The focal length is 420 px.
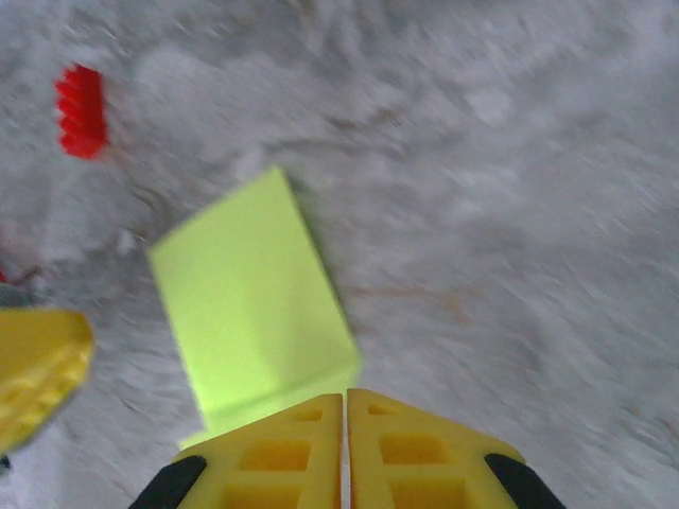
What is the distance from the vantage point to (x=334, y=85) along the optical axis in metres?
0.186

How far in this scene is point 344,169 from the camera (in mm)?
180

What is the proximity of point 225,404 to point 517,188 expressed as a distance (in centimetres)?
16.7

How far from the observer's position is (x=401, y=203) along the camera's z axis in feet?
0.533

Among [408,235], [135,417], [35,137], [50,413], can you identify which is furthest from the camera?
[35,137]

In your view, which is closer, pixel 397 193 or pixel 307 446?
pixel 307 446

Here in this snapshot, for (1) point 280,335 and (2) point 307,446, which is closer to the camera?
(2) point 307,446

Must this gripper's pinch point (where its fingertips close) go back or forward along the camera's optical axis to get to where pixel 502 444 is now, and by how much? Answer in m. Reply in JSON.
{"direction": "back", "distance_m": 0.026}

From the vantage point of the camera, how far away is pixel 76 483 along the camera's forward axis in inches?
12.70

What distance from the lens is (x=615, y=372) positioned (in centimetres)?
11.8

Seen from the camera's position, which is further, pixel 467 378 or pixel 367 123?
pixel 367 123

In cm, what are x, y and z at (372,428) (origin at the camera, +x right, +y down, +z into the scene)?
(0.6, 3.1, 7.3)

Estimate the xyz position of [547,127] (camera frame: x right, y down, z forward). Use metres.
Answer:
(0.066, -0.041, 0.132)

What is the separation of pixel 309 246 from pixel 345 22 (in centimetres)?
10.1

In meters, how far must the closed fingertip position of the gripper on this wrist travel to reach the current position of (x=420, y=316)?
0.070

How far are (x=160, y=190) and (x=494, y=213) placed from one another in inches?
8.43

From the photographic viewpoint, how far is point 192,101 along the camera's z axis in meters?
0.251

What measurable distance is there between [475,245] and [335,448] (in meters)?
0.097

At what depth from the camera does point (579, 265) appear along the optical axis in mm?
125

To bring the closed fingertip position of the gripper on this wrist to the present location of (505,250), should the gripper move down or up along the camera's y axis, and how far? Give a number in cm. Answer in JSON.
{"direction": "up", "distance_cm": 3.7}

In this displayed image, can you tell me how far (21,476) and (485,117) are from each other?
1.653ft

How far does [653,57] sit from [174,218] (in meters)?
0.240

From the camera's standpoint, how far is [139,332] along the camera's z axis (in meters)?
0.275

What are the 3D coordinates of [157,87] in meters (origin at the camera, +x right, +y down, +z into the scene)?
(-0.124, -0.113, 0.277)

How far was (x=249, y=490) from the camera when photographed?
59mm

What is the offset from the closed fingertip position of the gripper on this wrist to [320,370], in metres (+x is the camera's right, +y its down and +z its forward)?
(-0.010, 0.015, 0.087)

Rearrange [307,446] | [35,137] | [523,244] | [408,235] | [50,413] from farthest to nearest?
1. [35,137]
2. [50,413]
3. [408,235]
4. [523,244]
5. [307,446]
